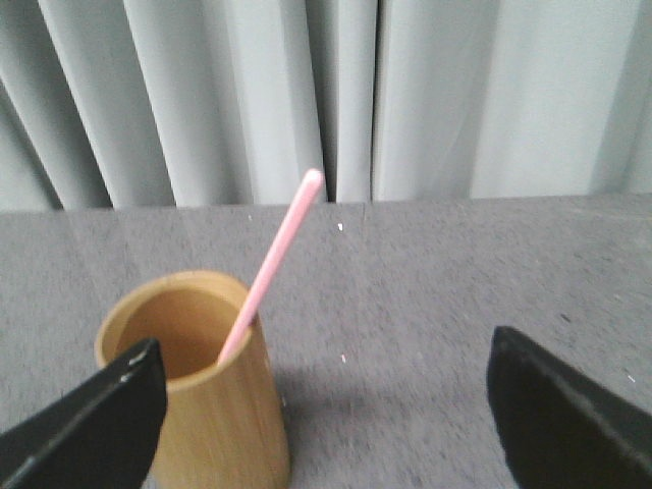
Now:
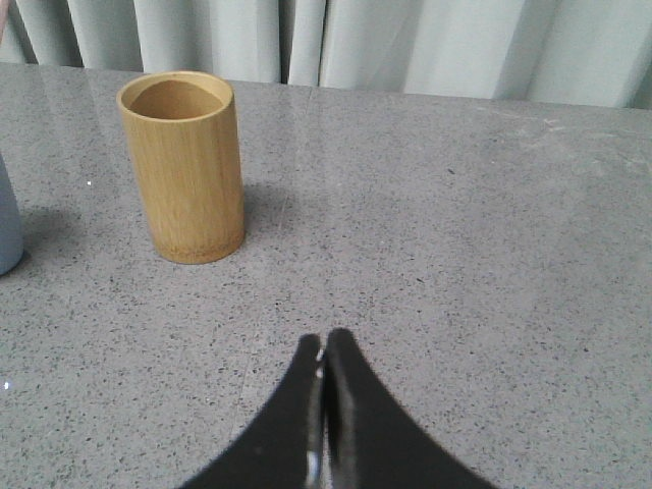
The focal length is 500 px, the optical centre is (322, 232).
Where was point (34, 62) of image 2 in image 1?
[58, 206]
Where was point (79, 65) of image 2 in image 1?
[107, 202]
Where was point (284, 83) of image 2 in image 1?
[332, 201]
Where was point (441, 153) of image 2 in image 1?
[544, 287]
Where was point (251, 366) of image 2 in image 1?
out of view
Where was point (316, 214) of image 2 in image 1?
[397, 414]
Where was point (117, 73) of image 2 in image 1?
[147, 212]
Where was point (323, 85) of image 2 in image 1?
[377, 198]
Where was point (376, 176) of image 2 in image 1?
[466, 336]
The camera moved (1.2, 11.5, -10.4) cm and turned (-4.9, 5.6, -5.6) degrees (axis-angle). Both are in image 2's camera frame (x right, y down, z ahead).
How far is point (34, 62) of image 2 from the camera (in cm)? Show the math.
Same point in image 1: (58, 206)
Lens distortion: small
Corrected for the turn = (58, 206) rotated by (4.9, -5.6, 5.6) degrees = (-5, 130)
Parallax in y = 130 − 62 = 68 px
Pixels from centre = 130 − 232 = -102 px
Depth = (focal length × move down − pixels from centre × move ahead) ÷ parallax = (500 × 11.5 − (-102) × (-10.4)) ÷ 68 = (5750 − 1060.8) ÷ 68 = 4689.2 ÷ 68 = 69.0 cm
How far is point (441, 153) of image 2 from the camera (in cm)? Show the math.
Same point in image 1: (544, 287)
Lens distortion: small
Corrected for the turn = (544, 287) rotated by (4.9, -5.6, 5.6) degrees = (482, 261)
Parallax in y = 261 − 153 = 108 px
Pixels from centre = 261 − 232 = 29 px
Depth = (focal length × move down − pixels from centre × move ahead) ÷ parallax = (500 × 11.5 − 29 × (-10.4)) ÷ 108 = (5750 − (-301.6)) ÷ 108 = 6051.6 ÷ 108 = 56.0 cm
